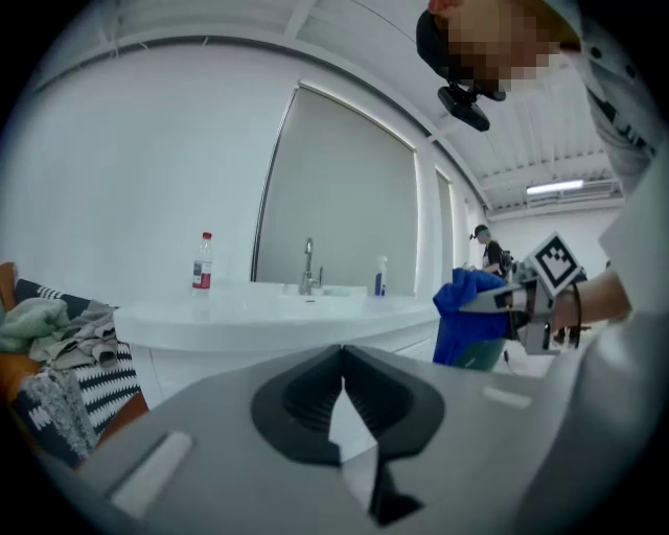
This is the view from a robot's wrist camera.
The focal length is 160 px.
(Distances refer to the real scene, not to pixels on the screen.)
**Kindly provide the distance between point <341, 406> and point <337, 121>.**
about 72.1 in

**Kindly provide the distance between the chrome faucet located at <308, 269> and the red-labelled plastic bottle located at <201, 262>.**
about 17.3 in

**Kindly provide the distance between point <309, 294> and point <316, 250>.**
about 14.9 in

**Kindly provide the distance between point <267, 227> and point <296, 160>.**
about 20.4 in

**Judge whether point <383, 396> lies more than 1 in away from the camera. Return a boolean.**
true

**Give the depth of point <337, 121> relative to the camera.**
about 42.9 in

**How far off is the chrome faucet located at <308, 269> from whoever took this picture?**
about 28.8 in

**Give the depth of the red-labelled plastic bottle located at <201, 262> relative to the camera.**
about 17.0 in

